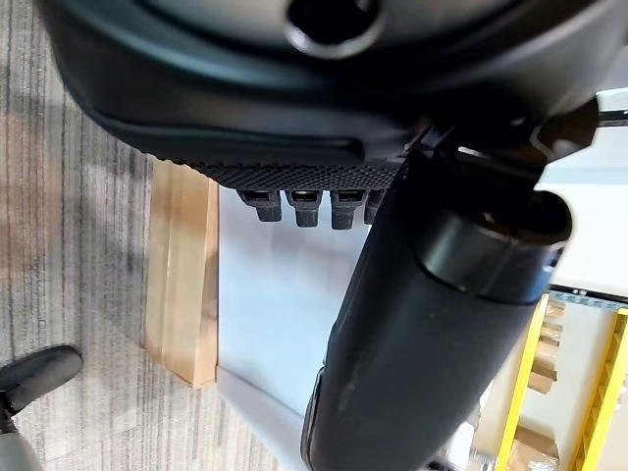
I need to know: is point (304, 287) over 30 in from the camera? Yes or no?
no
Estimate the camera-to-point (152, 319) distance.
I'd say 21.9 in.
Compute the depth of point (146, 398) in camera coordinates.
I'd say 23.4 in.
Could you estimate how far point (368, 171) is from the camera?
3.0 in.
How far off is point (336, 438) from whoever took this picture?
I'd estimate 3.1 in.
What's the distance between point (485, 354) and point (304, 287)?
Roughly 11.1 in.
